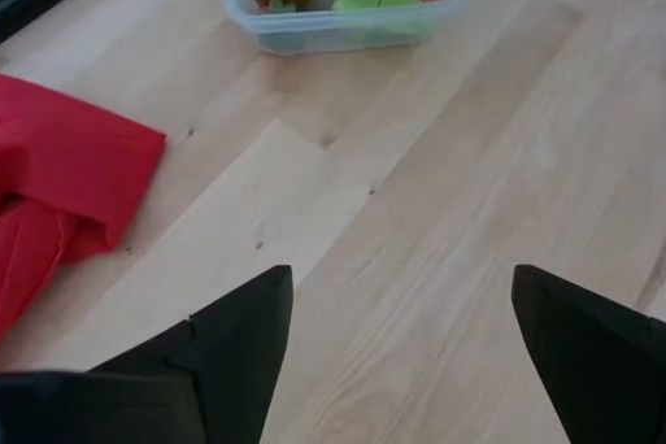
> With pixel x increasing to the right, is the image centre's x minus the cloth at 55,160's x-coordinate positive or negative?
Positive.
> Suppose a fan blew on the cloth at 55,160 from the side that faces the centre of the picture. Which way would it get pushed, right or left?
Left.
